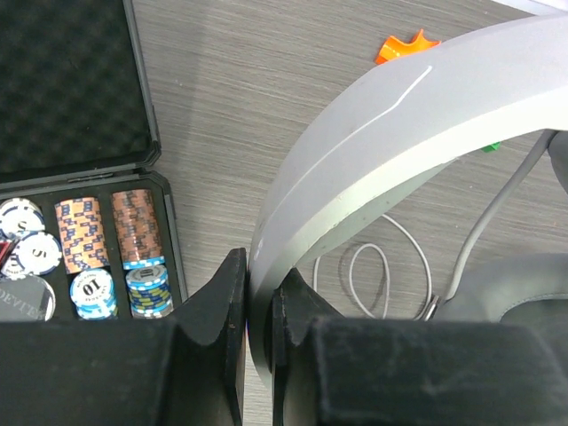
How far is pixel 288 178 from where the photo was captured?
0.104m

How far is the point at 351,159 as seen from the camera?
0.283 ft

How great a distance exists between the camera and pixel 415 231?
1.648ft

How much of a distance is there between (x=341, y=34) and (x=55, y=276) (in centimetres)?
43.5

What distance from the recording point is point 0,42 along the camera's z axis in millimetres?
297

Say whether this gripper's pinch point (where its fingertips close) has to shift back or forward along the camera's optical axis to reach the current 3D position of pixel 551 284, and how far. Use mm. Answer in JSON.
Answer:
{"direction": "forward", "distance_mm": 22}

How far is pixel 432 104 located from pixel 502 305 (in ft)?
0.437

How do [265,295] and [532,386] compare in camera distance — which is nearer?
[532,386]

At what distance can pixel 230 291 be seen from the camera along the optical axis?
10.1 centimetres

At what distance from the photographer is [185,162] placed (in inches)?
17.34

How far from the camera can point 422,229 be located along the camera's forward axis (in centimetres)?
50.5

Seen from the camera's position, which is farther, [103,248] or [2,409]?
[103,248]

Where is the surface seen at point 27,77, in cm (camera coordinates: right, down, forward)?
(-22.2, -11.7, 31.8)

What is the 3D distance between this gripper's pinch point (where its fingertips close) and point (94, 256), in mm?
264

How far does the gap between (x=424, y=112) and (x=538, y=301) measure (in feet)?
0.454

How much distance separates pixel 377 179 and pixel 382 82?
0.091 feet

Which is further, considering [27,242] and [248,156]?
[248,156]

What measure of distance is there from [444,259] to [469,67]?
0.472 metres

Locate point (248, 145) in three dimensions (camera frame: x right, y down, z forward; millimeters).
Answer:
(-43, -80, 458)

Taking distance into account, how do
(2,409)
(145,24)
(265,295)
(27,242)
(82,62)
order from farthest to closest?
(145,24) > (27,242) > (82,62) > (265,295) > (2,409)

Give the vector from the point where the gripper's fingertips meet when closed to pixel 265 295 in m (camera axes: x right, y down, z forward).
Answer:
(0.005, 0.004, -0.043)

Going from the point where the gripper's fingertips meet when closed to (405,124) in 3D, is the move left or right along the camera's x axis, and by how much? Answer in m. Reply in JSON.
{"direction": "right", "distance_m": 0.035}

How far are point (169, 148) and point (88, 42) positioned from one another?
0.474 feet

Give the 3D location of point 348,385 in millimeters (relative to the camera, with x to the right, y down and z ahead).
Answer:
(5, 15, 33)

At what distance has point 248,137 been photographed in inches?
18.07

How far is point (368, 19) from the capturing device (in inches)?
19.89

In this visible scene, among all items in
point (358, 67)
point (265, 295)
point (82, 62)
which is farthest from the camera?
point (358, 67)
